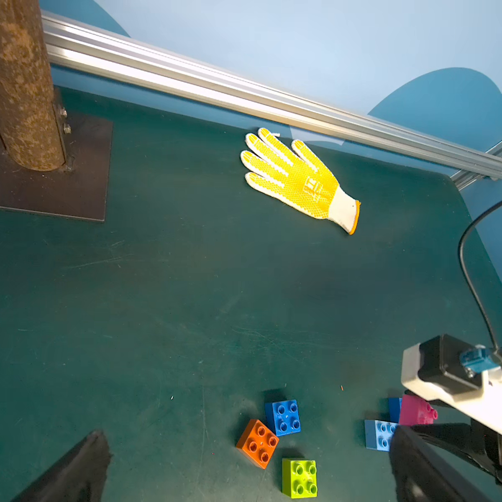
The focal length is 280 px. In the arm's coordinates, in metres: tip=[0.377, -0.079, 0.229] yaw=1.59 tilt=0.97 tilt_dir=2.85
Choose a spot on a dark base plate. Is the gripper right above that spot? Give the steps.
Dark base plate: pixel (22, 183)
Where the gripper would land: (161, 411)
Error right in the picture ≈ -0.168 m
Error up in the picture ≈ 0.205 m
Picture right, in the arm's axes = (cos(yaw), sin(yaw)) = (cos(1.59), sin(1.59)) = (-0.019, 1.000)
Picture up, in the arm's axes = (-sin(yaw), cos(yaw)) = (-1.000, -0.019)
Move = error right × picture right + error up × picture up = -0.168 × (-0.019, 1.000) + 0.205 × (-1.000, -0.019) = (-0.202, -0.172) m
Goal = tip + move = (0.377, -0.079) + (-0.202, -0.172) = (0.175, -0.251) m
Distance to move = √((-0.202)² + (-0.172)²) = 0.265 m
Lined up (within 0.02 m)? 0.265 ≥ 0.02, so no
